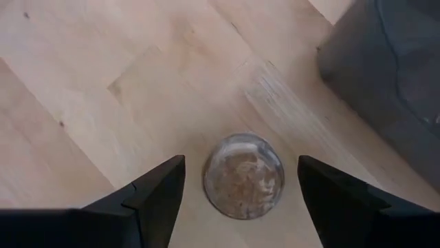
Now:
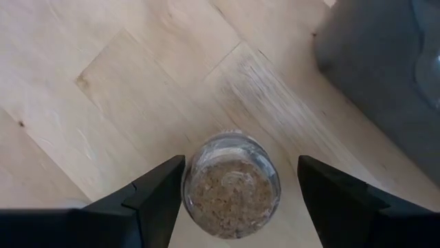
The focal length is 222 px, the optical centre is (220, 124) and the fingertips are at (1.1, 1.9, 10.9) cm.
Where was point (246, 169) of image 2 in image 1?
[257, 160]
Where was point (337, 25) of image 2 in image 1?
[336, 43]
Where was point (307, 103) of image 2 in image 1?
[312, 109]
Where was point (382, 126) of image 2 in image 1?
[380, 131]
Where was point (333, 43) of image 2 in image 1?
[333, 58]
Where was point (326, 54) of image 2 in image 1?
[328, 67]
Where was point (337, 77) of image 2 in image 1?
[339, 87]
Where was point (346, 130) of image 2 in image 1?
[347, 134]
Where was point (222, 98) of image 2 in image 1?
[236, 103]
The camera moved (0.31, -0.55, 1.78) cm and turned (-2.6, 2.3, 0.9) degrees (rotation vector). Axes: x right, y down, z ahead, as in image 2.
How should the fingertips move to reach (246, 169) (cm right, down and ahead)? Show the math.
Same point in image 1: (257, 160)
Lens distortion: small
Without the rotation = (257, 160) rotated by (2.6, -2.3, -0.9) degrees = (248, 149)
Parallax in y = 149 - 169 = -20 px
Pixels from centre = 149 - 124 = 25 px
Depth = (focal length * move down - pixels from centre * move ahead) / parallax = (222 * (-0.55) - 25 * 1.78) / (-20) = (-122.1 - 44.5) / (-20) = -166.6 / (-20) = 8.3 cm
Right of the camera = (x - centre x) * depth / focal length = (246 - 220) * 8.3 / 222 = 1.0 cm
Down from the camera = (y - centre y) * depth / focal length = (169 - 124) * 8.3 / 222 = 1.7 cm
From the fingertips = (right, down, depth) - fingertips = (1.0, 1.7, 8.3) - (1.1, 1.9, 10.9) = (-0.1, -0.2, -2.6) cm
Between the fingers? maybe
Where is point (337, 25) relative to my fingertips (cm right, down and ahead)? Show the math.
Same point in image 1: (336, 43)
Lens distortion: small
Without the rotation = (336, 43) rotated by (2.6, -2.3, -0.9) degrees = (325, 31)
Parallax in x = 325 - 337 = -12 px
Pixels from centre = 325 - 220 = 105 px
Depth = (focal length * move right - pixels from centre * move ahead) / parallax = (222 * 0.31 - 105 * 1.78) / (-12) = (68.82 - 186.9) / (-12) = -118.08 / (-12) = 9.8 cm
Right of the camera = (x - centre x) * depth / focal length = (337 - 220) * 9.8 / 222 = 5.2 cm
Down from the camera = (y - centre y) * depth / focal length = (25 - 124) * 9.8 / 222 = -4.4 cm
From the fingertips = (right, down, depth) - fingertips = (5.2, -4.4, 9.8) - (1.1, 1.9, 10.9) = (4.1, -6.3, -1.1) cm
Between the fingers? no
